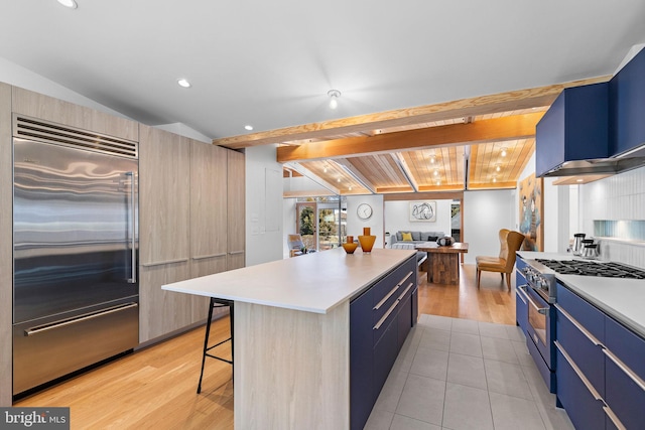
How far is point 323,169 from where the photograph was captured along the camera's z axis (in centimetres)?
724

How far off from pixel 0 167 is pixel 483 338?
4261 mm

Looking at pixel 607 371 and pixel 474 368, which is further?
pixel 474 368

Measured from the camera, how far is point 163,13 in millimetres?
1729

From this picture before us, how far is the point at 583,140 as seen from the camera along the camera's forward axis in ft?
6.30

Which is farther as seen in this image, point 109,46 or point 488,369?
point 488,369

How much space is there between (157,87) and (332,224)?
8490 millimetres

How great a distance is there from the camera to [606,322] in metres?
1.24

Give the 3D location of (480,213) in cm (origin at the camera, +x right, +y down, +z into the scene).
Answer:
(471, -3, 864)

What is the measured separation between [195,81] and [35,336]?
2.26 meters

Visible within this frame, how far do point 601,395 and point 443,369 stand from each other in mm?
1265

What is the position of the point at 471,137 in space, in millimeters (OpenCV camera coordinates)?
(1785, -932, 3473)

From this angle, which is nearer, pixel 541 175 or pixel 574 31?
pixel 574 31

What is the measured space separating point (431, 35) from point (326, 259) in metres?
1.93

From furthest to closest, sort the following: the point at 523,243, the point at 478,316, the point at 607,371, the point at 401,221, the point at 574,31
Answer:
the point at 401,221 → the point at 523,243 → the point at 478,316 → the point at 574,31 → the point at 607,371

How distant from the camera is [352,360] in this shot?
4.80ft

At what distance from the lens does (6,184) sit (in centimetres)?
189

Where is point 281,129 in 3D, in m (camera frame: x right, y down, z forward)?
(-0.48, -1.01, 3.42)

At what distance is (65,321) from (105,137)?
1503mm

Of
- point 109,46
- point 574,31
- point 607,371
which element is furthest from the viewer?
point 109,46

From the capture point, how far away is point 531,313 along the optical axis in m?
2.30

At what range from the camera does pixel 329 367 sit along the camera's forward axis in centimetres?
139

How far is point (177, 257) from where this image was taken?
10.1ft
